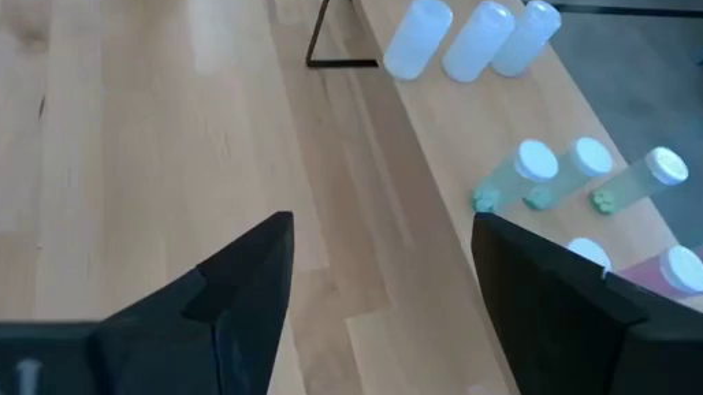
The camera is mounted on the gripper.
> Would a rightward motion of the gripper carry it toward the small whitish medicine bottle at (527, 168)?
Yep.
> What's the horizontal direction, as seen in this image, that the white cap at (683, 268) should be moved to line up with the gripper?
Left.
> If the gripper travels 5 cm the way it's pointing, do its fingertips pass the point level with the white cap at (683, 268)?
Nope.
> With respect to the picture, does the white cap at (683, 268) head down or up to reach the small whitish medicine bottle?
Up.
